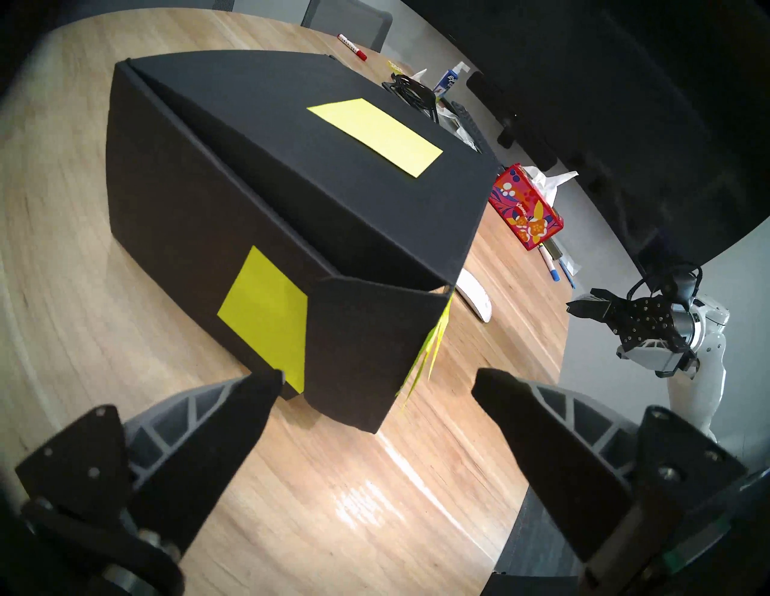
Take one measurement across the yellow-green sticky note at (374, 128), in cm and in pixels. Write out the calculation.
True size ≈ 7.5 cm
Endpoints: (333, 102), (430, 164)
Size in pixels = √((430 − 333)² + (164 − 102)²) = 115 px
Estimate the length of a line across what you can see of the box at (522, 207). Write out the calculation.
True size ≈ 11.9 cm
Endpoints: (505, 221), (540, 194)
Size in pixels = √((540 − 505)² + (221 − 194)²) = 44 px
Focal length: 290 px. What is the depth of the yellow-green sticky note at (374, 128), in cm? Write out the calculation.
Depth = focal length × true size / size in pixels = 290 × 7.5 / 115 = 18.9 cm
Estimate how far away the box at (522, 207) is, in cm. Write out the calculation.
Depth = focal length × true size / size in pixels = 290 × 11.9 / 44 = 78.4 cm
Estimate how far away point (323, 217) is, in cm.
12.2
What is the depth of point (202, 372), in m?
0.212
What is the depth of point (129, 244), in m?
0.202
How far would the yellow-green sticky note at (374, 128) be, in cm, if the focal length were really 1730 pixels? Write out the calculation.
Depth = focal length × true size / size in pixels = 1730 × 7.5 / 115 = 112.8 cm
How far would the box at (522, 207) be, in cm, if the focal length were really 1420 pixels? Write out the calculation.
Depth = focal length × true size / size in pixels = 1420 × 11.9 / 44 = 384.0 cm
